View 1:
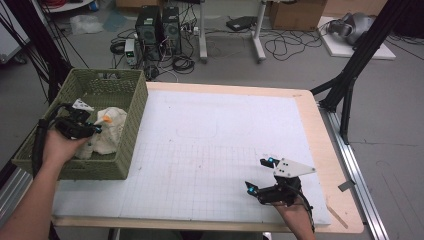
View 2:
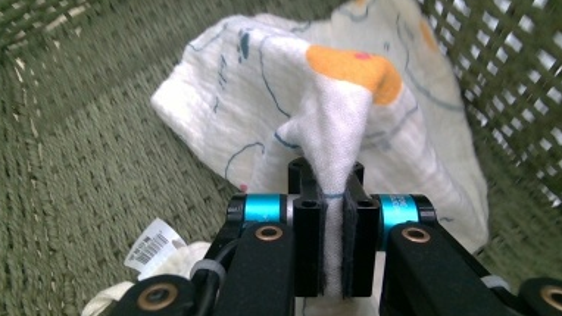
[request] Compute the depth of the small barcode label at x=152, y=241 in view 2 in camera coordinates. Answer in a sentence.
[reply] Its depth is about 7.1 inches.
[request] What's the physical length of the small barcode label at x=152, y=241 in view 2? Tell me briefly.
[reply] Estimated 1.3 inches.
